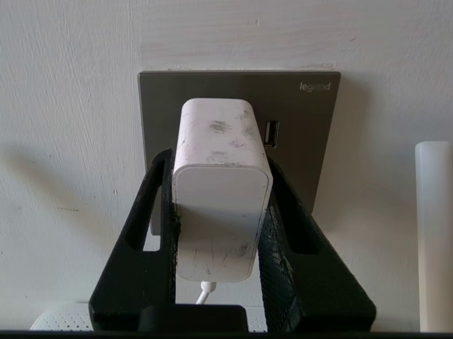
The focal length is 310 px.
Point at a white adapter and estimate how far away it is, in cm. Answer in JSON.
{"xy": [222, 188], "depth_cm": 9.1}
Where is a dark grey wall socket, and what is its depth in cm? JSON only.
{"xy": [299, 122], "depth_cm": 13.4}
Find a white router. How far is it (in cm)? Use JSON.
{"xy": [61, 320], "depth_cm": 19.4}
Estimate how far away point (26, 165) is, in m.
0.16
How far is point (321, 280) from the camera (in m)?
0.07
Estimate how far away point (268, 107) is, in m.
0.13
